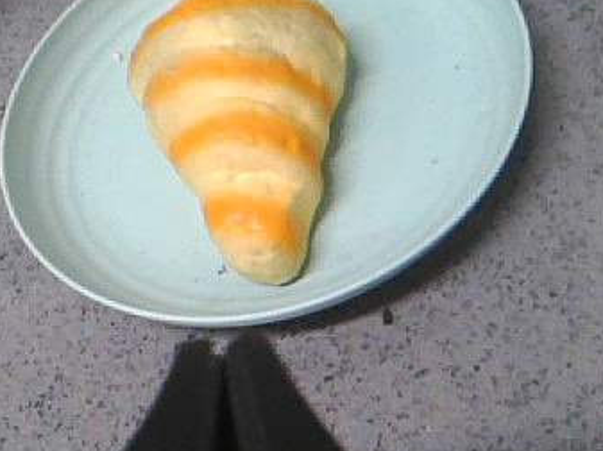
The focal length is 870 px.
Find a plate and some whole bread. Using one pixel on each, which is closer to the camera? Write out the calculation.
Plate: at (437, 24), depth ≈ 34.3 cm
Whole bread: at (238, 111), depth ≈ 29.7 cm
Comparison: 29.7 < 34.3
Closer to the camera: whole bread
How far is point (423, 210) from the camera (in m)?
0.292
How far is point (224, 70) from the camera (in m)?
0.303
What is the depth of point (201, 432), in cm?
8.8
